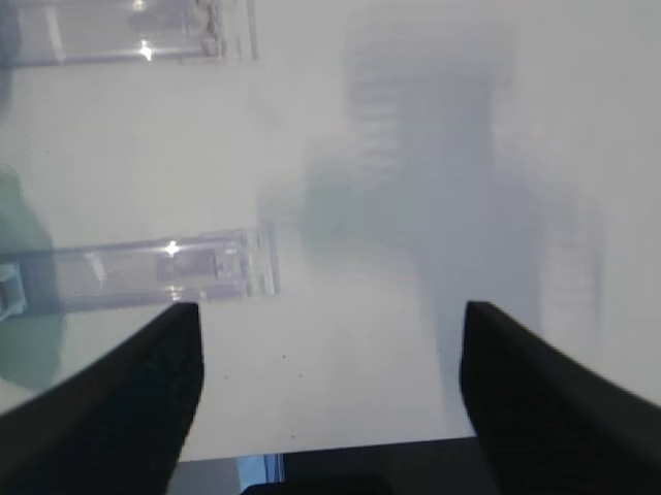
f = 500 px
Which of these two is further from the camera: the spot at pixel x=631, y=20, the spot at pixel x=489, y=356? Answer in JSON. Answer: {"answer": "spot at pixel x=631, y=20"}
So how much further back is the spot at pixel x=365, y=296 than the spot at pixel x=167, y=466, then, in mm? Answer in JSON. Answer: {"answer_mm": 177}
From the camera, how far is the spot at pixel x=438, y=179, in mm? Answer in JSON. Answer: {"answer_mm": 268}
